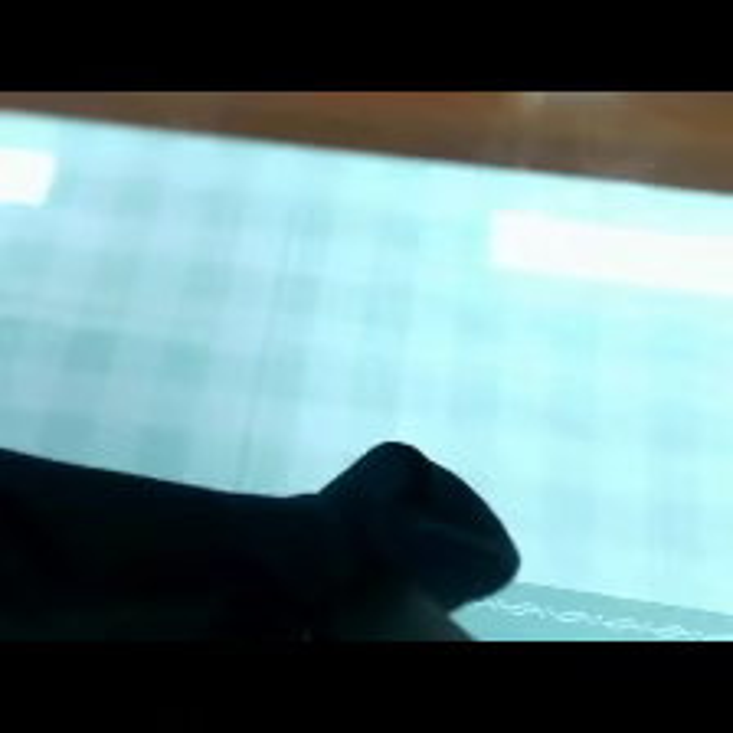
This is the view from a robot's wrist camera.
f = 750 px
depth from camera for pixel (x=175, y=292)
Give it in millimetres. 644 mm
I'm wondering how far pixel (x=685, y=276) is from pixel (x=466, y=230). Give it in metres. 0.189 m
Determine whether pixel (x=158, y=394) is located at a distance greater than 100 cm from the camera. no
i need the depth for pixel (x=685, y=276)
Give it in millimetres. 640 mm
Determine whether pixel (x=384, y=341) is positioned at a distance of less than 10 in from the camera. no
